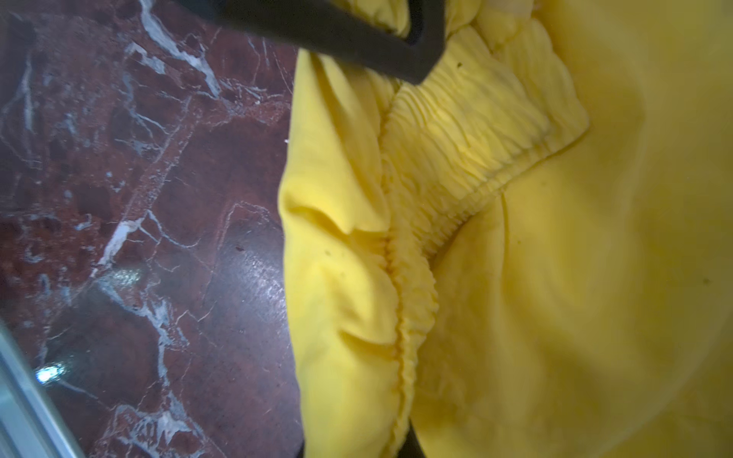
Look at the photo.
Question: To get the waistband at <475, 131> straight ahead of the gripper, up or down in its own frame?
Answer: up

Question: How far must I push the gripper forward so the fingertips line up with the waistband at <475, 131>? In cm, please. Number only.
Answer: 4.4

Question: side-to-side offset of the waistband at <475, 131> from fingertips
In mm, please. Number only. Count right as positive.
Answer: +45

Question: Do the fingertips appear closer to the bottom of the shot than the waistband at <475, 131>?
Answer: yes

